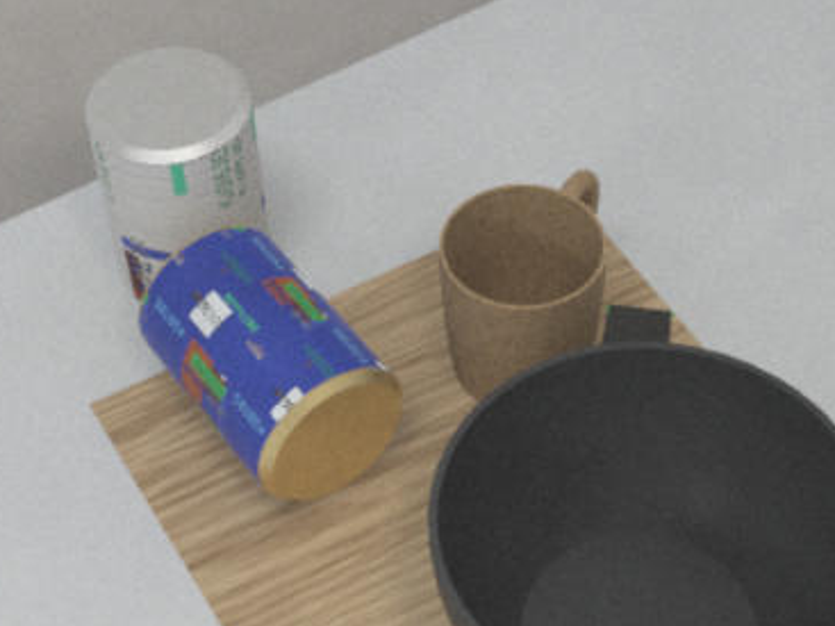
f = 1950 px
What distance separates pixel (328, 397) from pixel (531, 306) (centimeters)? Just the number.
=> 9.4
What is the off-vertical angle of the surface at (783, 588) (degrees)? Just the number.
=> 35
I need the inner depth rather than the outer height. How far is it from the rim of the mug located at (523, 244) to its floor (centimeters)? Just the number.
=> 7.6
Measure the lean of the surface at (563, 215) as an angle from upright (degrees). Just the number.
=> 1
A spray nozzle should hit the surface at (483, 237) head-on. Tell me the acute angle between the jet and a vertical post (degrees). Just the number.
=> 88
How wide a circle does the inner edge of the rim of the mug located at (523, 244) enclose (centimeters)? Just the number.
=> 7.0
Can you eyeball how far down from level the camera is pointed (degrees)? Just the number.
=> 50
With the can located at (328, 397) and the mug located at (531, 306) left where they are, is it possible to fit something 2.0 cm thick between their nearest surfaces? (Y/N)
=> Y
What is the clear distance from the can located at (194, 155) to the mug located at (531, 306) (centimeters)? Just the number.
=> 9.5
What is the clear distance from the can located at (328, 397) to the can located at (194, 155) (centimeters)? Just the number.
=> 0.9
